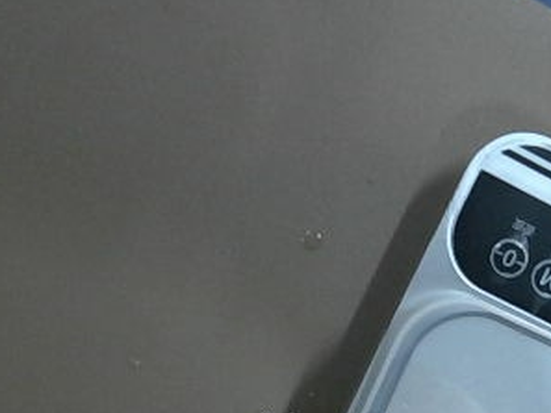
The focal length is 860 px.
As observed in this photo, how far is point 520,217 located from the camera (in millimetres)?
257

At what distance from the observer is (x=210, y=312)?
273 millimetres

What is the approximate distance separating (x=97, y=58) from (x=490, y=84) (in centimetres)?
12.3

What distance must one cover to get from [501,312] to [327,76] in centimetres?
9.4

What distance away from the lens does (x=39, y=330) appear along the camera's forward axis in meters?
0.27

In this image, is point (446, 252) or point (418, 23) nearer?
point (446, 252)

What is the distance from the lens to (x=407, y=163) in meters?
0.28

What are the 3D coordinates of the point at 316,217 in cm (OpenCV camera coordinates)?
(1.3, 0.4, 27.6)

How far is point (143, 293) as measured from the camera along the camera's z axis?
0.27m

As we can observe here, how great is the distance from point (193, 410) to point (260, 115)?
9.5 centimetres

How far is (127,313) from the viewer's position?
0.896ft

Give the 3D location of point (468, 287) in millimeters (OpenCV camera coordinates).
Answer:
(58, 24, 254)

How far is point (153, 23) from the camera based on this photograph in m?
0.28

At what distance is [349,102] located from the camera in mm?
278

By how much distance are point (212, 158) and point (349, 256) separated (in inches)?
2.07

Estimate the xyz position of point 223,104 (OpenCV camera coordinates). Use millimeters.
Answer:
(-16, -31, 278)

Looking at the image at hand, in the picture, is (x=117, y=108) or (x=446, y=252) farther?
(x=117, y=108)

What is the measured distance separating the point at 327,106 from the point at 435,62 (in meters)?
0.04

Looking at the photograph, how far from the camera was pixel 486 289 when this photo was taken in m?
0.25
